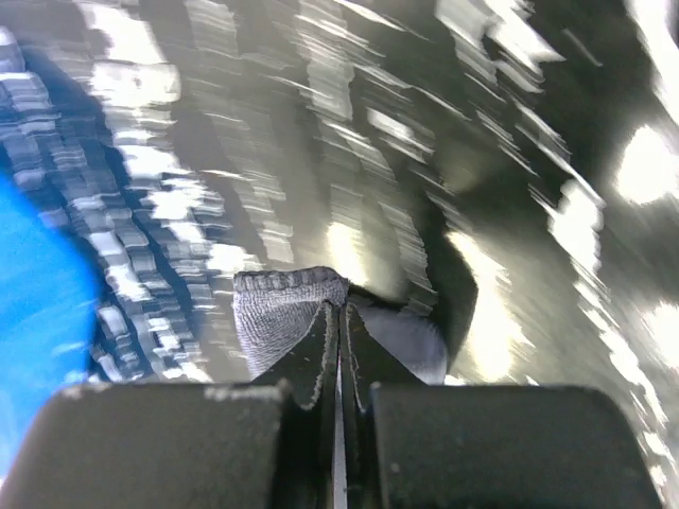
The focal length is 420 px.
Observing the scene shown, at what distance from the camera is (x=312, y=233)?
0.226 m

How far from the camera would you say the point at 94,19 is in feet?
0.825

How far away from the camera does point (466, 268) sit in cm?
18.8

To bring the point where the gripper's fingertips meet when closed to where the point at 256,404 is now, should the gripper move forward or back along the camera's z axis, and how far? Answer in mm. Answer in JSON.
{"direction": "back", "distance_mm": 116}

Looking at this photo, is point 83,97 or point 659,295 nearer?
point 659,295

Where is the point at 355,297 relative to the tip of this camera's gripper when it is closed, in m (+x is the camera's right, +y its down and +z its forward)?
(0.008, 0.001, 0.076)

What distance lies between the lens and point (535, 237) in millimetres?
168

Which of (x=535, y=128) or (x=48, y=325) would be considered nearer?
(x=535, y=128)

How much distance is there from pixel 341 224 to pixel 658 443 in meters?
0.169

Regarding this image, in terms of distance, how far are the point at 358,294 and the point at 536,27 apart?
0.467 feet

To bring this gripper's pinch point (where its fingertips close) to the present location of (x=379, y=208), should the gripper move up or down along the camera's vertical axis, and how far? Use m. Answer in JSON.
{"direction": "up", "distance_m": 0.044}

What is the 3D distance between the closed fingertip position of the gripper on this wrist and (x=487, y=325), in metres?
0.082

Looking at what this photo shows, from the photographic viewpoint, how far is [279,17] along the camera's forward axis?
0.625ft

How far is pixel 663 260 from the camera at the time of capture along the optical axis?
0.149m

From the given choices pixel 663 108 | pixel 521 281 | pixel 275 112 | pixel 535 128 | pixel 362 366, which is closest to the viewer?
pixel 362 366

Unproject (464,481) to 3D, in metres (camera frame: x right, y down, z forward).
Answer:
(0.009, 0.016, 0.029)

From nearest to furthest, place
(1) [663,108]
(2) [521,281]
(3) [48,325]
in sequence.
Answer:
(1) [663,108] < (2) [521,281] < (3) [48,325]

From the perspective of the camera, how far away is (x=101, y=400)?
1.30 inches

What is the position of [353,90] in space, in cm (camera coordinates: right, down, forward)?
(0.4, -7.5, 18.5)

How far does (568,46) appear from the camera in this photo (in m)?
0.141

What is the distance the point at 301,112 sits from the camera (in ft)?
0.663

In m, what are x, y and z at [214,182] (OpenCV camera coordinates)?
(-0.078, -0.046, 0.249)

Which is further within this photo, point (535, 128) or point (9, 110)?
point (9, 110)

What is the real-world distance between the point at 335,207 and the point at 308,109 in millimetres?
49

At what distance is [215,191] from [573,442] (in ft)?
0.809

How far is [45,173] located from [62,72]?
0.101 metres

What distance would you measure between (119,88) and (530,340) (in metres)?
0.281
